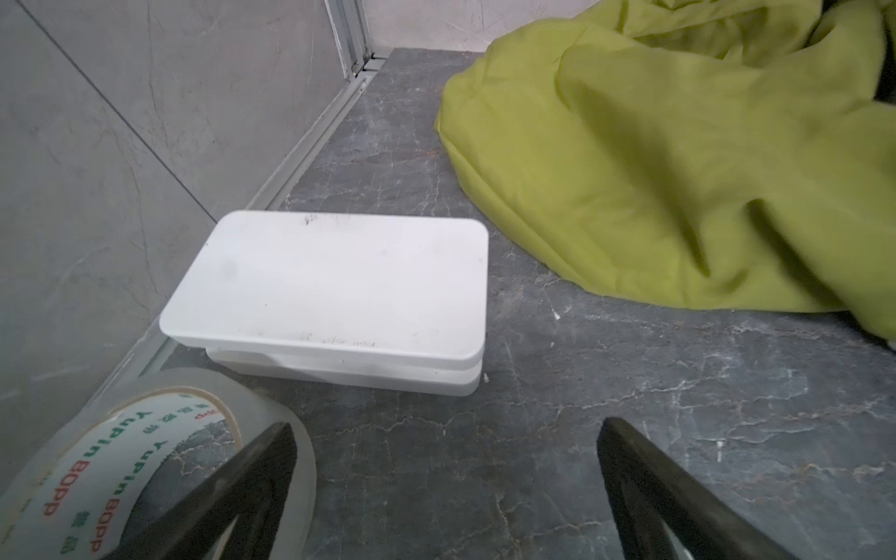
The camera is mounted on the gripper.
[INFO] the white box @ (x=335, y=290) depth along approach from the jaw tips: 5.7 centimeters
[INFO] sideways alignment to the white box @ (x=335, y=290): 4.8 centimeters to the left
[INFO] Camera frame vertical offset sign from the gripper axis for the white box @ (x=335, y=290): Up
